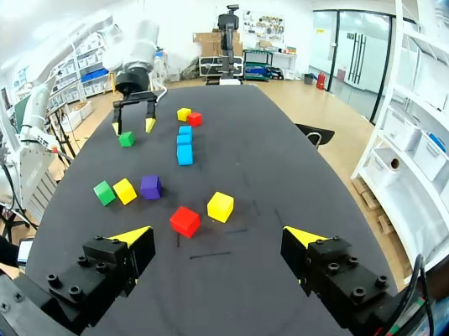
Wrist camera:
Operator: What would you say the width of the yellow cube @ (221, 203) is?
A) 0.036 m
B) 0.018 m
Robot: A
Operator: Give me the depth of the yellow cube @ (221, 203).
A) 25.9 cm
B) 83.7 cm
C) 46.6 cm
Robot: A
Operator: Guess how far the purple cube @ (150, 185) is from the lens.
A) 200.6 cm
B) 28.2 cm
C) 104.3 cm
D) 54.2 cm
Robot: B
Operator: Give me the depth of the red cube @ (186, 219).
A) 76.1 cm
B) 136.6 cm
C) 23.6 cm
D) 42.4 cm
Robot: C
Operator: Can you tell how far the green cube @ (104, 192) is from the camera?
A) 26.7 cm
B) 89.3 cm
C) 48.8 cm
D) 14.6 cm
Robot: A
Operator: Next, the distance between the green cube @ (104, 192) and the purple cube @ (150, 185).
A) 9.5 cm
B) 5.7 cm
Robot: A
